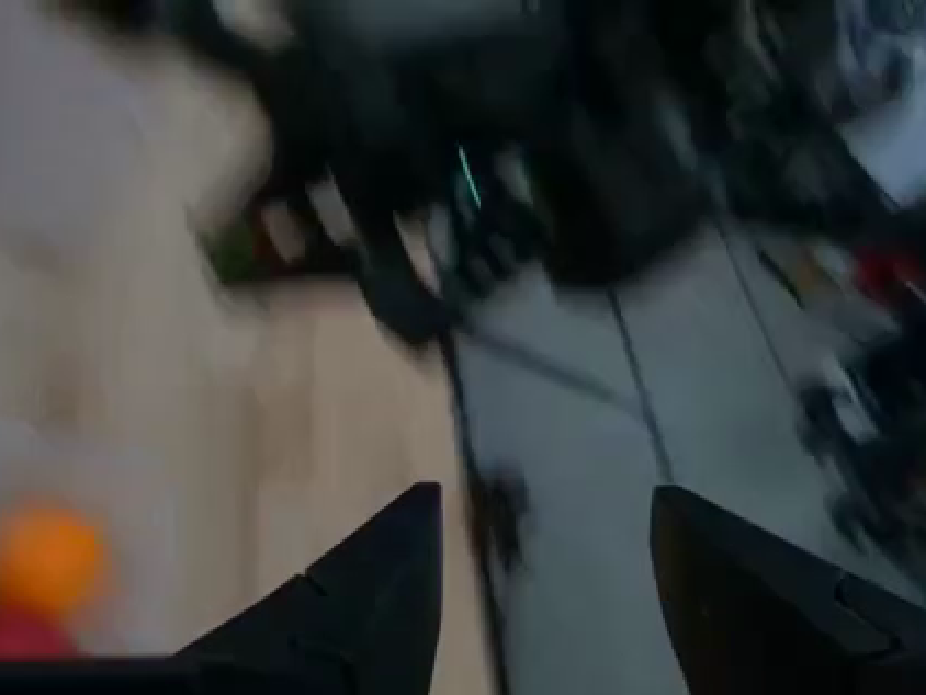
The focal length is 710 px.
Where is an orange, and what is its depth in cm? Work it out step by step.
Position in the image: (44, 568)
Opposite edges: (32, 612), (62, 506)
Span in pixels = sqrt((62 - 32)^2 + (612 - 506)^2) = 110 px
Actual span: about 5.2 cm
Distance from the camera = focal length * actual span / span in pixels = 710 * 5.2 / 110 = 33.6 cm
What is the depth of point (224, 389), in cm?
52.1
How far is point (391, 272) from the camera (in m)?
0.295
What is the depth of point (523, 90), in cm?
29.8
